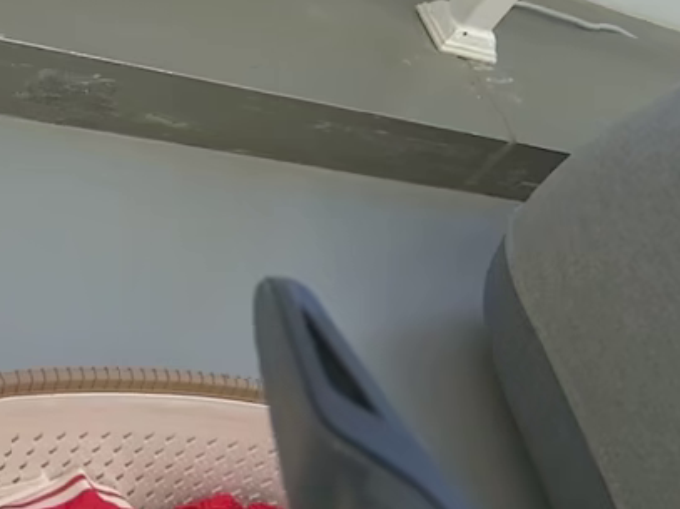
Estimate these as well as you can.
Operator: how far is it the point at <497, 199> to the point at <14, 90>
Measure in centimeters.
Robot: 51 centimeters
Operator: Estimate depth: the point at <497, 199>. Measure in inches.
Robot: 36 inches
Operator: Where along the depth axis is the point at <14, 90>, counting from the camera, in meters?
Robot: 0.61 meters
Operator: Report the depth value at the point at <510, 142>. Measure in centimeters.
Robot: 86 centimeters
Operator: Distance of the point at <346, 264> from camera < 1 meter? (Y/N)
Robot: Y
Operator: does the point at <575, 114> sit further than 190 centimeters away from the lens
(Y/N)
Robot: N
